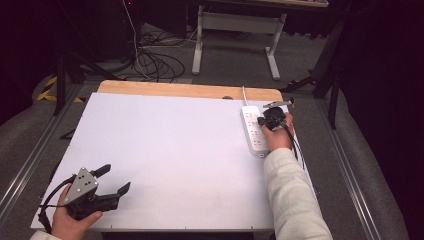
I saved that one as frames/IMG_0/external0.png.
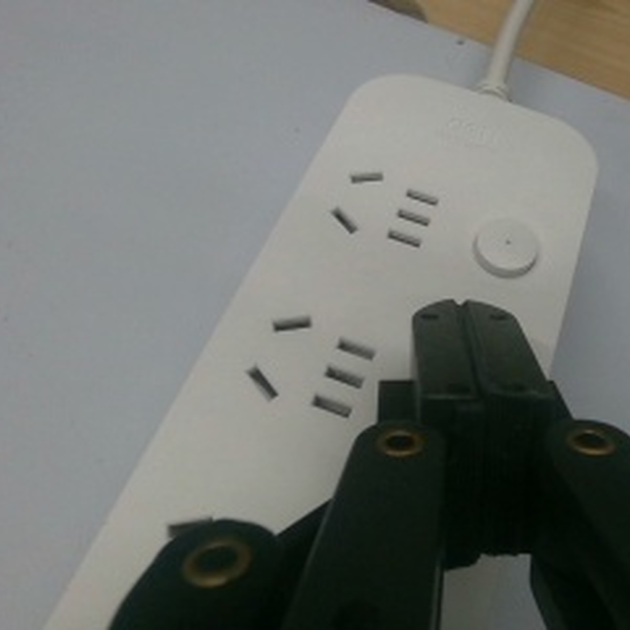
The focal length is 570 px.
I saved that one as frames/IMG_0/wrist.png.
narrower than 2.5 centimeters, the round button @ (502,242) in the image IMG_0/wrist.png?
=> Yes
